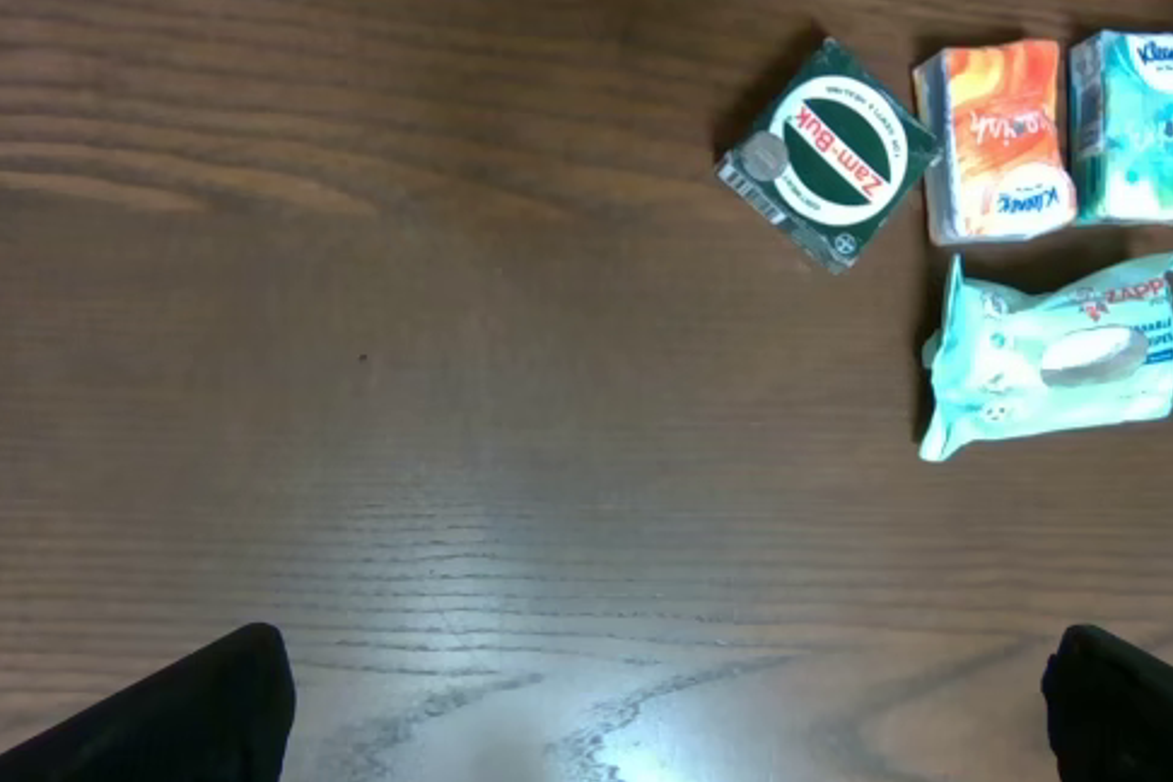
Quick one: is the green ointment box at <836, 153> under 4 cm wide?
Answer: no
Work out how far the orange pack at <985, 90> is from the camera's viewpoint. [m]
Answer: ~0.297 m
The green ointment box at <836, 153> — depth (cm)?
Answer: ~29.5 cm
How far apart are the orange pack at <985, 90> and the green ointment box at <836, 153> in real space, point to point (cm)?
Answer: ~6.3 cm
